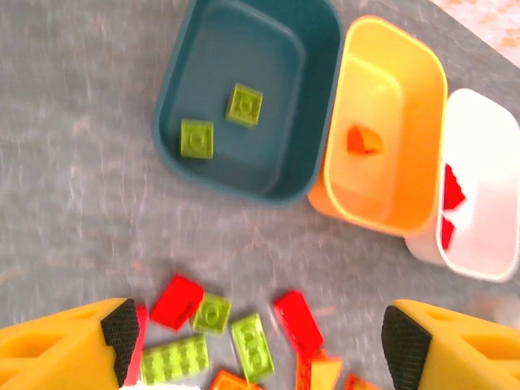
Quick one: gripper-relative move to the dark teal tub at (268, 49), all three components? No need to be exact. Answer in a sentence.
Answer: To land the fingertips on the dark teal tub, translate the gripper 1 cm right, 6 cm up and 35 cm forward.
